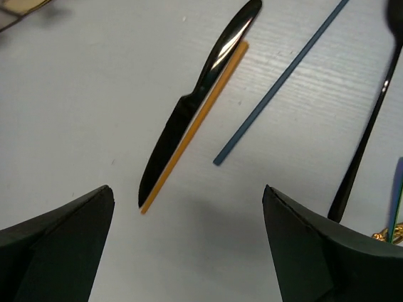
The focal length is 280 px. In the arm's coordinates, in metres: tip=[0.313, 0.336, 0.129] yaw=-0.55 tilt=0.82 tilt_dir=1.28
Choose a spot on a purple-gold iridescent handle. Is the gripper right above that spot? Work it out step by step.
Purple-gold iridescent handle: pixel (398, 194)
Where the gripper would land: (225, 168)
Gap right in the image ≈ 0.143 m
Gap up in the image ≈ -0.015 m
Image right, in the arm's axes = (cos(yaw), sin(yaw)) = (cos(-0.55), sin(-0.55)) = (0.853, -0.523)
Image up, in the arm's axes = (-sin(yaw), cos(yaw)) = (0.523, 0.853)
Move = gap right * image right + gap up * image up = 0.143 * (0.853, -0.523) + (-0.015) * (0.523, 0.853) = (0.114, -0.088) m
New position = tip + move = (0.313, 0.336) + (0.114, -0.088) = (0.427, 0.248) m
Distance to move = sqrt(0.114^2 + (-0.088)^2) = 0.144 m
Lined up (within 0.02 m)? 0.144 >= 0.02, so no
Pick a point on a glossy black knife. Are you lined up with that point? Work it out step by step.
Glossy black knife: pixel (215, 62)
Where the gripper would land: (225, 168)
Gap right in the image ≈ -0.008 m
Gap up in the image ≈ 0.094 m
Image right, in the arm's axes = (cos(yaw), sin(yaw)) = (cos(-0.55), sin(-0.55)) = (0.853, -0.523)
Image up, in the arm's axes = (-sin(yaw), cos(yaw)) = (0.523, 0.853)
Move = gap right * image right + gap up * image up = -0.008 * (0.853, -0.523) + 0.094 * (0.523, 0.853) = (0.042, 0.084) m
New position = tip + move = (0.313, 0.336) + (0.042, 0.084) = (0.355, 0.420) m
Distance to move = sqrt(0.042^2 + 0.084^2) = 0.094 m
Lined up (within 0.02 m)? 0.094 >= 0.02, so no
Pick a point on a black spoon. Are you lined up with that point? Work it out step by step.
Black spoon: pixel (375, 111)
Where the gripper would land: (225, 168)
Gap right in the image ≈ 0.120 m
Gap up in the image ≈ 0.051 m
Image right, in the arm's axes = (cos(yaw), sin(yaw)) = (cos(-0.55), sin(-0.55)) = (0.853, -0.523)
Image up, in the arm's axes = (-sin(yaw), cos(yaw)) = (0.523, 0.853)
Move = gap right * image right + gap up * image up = 0.120 * (0.853, -0.523) + 0.051 * (0.523, 0.853) = (0.129, -0.019) m
New position = tip + move = (0.313, 0.336) + (0.129, -0.019) = (0.442, 0.317) m
Distance to move = sqrt(0.129^2 + (-0.019)^2) = 0.130 m
Lined up (within 0.02 m)? 0.130 >= 0.02, so no
